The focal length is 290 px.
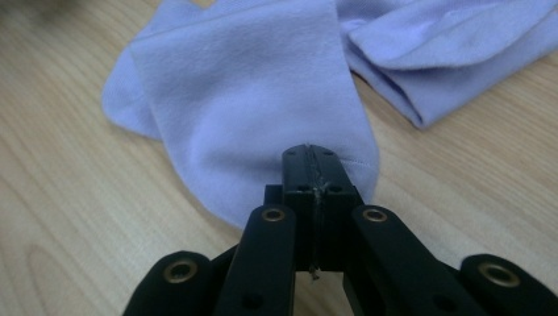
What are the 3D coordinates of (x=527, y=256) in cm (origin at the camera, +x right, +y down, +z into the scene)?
(8.9, 3.5, 10.2)

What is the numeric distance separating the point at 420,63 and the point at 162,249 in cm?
11.9

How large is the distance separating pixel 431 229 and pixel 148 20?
0.17m

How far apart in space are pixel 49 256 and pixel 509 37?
19.1cm

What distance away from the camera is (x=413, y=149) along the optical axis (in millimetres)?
119

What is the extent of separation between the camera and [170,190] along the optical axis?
0.378 ft

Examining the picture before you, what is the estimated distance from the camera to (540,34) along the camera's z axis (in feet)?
0.41

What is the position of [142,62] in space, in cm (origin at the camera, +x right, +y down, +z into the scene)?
(-4.9, -3.4, 10.3)

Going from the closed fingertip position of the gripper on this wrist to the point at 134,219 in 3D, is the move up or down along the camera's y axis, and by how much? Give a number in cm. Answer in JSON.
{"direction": "down", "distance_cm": 1.8}

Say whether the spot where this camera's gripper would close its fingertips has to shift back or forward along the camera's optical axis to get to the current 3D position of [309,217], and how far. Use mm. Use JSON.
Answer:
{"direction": "back", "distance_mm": 36}

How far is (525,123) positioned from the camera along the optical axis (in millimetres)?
122

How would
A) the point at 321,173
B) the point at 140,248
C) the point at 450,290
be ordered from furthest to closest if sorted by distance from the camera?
the point at 140,248, the point at 321,173, the point at 450,290

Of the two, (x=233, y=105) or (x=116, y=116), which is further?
(x=116, y=116)

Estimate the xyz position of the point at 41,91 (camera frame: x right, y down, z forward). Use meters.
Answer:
(-0.113, -0.032, 0.136)

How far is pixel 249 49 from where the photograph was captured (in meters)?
0.10

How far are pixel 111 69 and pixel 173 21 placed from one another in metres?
0.04

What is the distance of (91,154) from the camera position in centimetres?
12.2

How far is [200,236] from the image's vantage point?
108 millimetres

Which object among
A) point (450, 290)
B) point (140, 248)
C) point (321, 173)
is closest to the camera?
point (450, 290)

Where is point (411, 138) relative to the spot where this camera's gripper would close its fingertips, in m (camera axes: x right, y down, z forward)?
(0.047, -0.015, 0.009)

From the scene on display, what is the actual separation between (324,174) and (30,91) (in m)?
0.15

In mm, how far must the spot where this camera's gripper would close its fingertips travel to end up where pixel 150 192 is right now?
61

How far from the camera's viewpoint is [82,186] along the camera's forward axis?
0.12 metres

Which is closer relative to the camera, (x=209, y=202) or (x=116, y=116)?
(x=209, y=202)

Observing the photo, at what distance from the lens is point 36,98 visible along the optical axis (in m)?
0.13

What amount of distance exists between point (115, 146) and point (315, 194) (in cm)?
9.5
